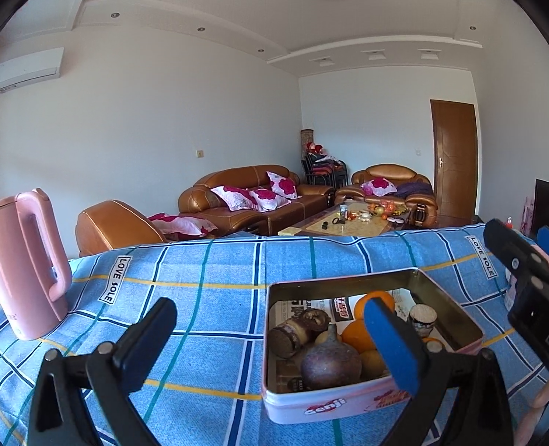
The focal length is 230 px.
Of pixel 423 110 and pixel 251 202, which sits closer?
pixel 251 202

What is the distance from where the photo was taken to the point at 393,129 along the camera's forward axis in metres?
3.468

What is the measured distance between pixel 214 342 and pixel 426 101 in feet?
15.067

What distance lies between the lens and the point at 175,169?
2363 millimetres

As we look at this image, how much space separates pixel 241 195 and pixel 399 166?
2758 millimetres

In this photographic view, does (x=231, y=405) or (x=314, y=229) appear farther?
(x=314, y=229)

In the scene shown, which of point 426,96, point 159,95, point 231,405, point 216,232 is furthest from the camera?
point 426,96

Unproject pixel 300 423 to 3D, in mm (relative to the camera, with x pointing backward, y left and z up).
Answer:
(-124, -21, -156)

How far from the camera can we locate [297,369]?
17.9cm

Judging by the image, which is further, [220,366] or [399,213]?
[399,213]

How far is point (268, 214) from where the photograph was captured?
2.285 metres

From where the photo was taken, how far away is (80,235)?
3.837ft

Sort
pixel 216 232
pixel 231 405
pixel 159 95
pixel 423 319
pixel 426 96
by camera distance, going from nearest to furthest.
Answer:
pixel 231 405 < pixel 423 319 < pixel 216 232 < pixel 159 95 < pixel 426 96

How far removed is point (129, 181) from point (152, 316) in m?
2.382

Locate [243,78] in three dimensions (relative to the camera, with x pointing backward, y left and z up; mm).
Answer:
(-3008, 468, 2289)

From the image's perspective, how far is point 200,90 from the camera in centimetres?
245.0

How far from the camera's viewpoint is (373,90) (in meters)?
3.455

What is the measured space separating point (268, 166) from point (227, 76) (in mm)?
1552

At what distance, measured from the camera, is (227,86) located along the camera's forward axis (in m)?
2.804

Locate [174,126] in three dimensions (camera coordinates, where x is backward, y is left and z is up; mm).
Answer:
(-2268, 1148, 1129)

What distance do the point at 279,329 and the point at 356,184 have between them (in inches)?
144.19

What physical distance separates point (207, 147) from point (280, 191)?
3.672ft

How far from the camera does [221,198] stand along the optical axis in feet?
7.600
